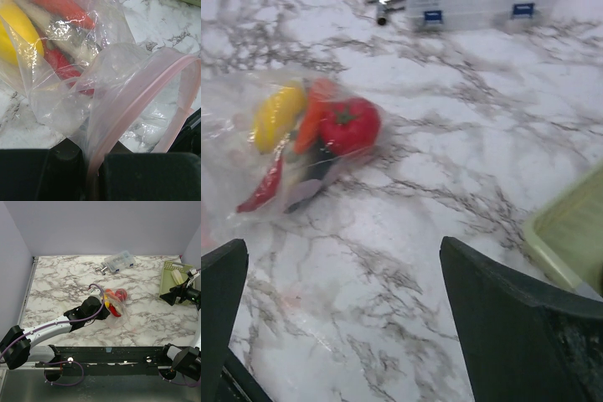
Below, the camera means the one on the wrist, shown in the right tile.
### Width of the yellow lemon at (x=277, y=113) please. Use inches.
1.8

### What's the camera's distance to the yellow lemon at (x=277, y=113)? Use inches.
15.7

